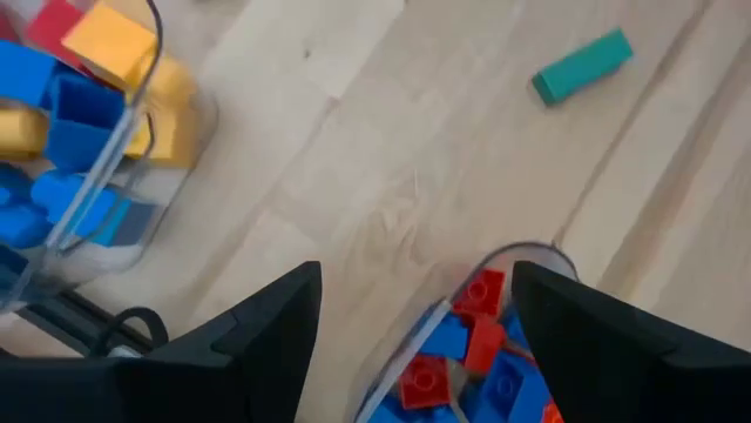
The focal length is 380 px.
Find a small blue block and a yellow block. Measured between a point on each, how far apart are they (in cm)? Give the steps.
Small blue block: pixel (29, 68), depth ≈ 22.5 cm
Yellow block: pixel (21, 122), depth ≈ 22.8 cm
Difference across the image ≈ 3.2 cm
Depth difference = 22.8 - 22.5 = 0.3 cm
Distance = sqrt(difference across the image^2 + depth difference^2) = sqrt(3.2^2 + 0.3^2) = 3.2 cm
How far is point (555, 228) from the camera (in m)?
0.28
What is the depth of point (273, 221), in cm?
26.8
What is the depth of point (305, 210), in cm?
26.9
